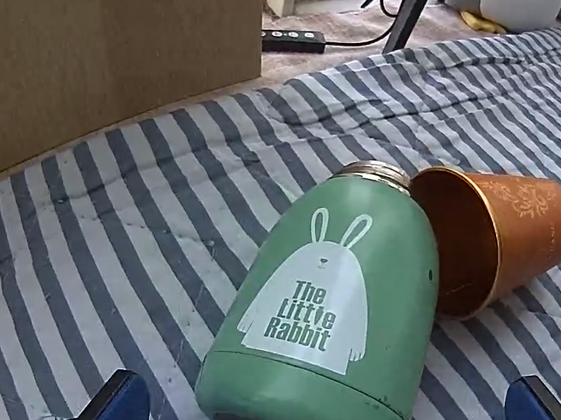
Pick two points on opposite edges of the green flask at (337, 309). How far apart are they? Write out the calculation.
True size ≈ 6.9 cm
Edge pixels: (246, 278), (427, 340)
Size in pixels = √((427 - 246)² + (340 - 278)²) = 191 px
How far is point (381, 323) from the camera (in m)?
0.140
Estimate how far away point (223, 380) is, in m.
0.129
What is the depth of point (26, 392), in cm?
15.6
